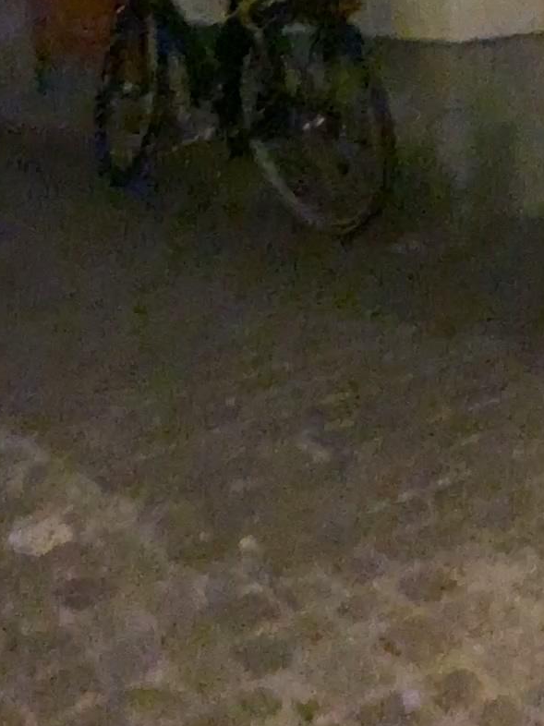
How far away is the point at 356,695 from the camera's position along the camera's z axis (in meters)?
2.08

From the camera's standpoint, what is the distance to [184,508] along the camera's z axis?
2645 mm

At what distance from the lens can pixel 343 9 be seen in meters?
4.21

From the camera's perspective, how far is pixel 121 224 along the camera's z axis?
14.3 feet

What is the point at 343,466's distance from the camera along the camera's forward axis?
277 centimetres

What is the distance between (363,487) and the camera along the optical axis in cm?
269

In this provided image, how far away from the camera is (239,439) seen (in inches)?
115

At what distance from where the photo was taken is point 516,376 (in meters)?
3.13

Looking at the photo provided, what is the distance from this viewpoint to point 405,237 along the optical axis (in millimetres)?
4027
